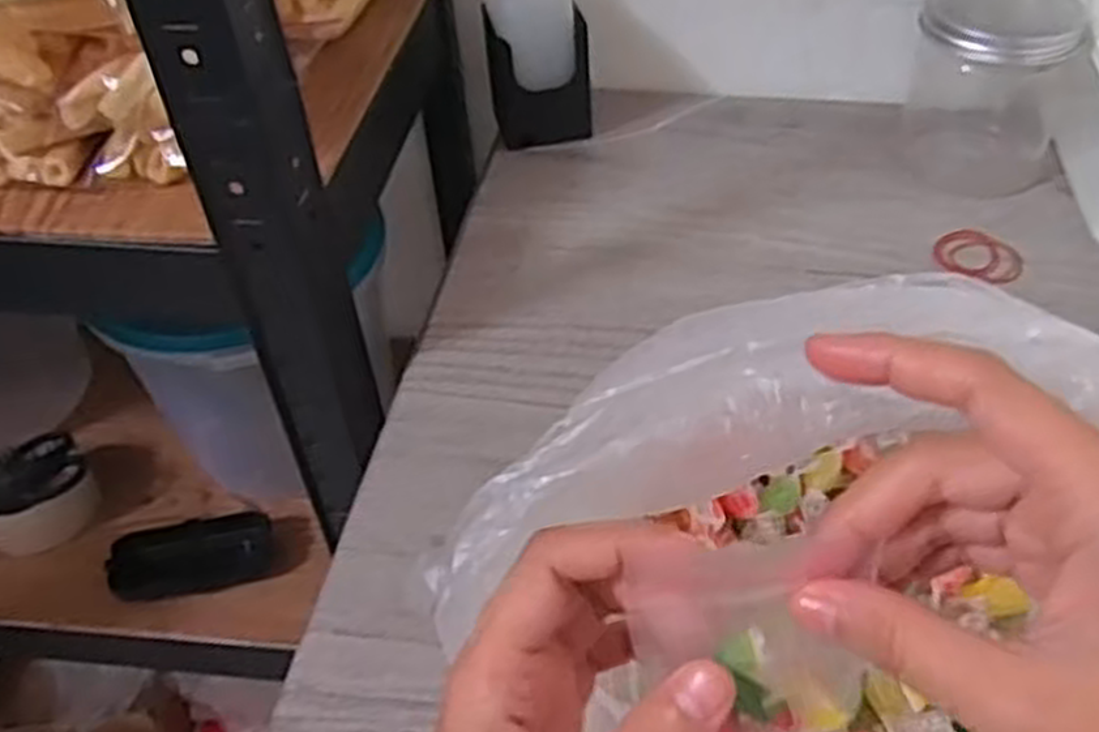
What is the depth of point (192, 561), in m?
0.73
